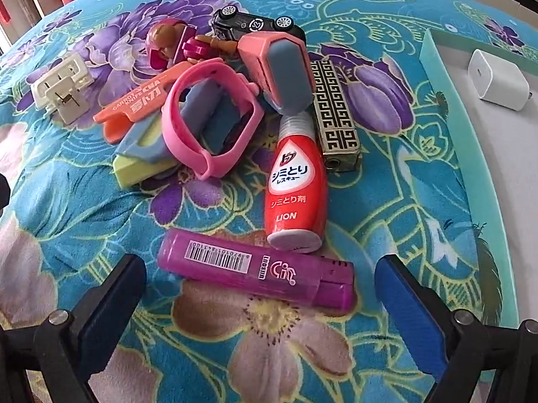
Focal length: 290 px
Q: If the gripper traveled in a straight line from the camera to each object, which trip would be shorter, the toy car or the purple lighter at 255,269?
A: The purple lighter.
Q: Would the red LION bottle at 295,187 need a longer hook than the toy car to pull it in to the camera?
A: No.
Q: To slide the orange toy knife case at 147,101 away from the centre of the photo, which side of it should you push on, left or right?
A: Right.
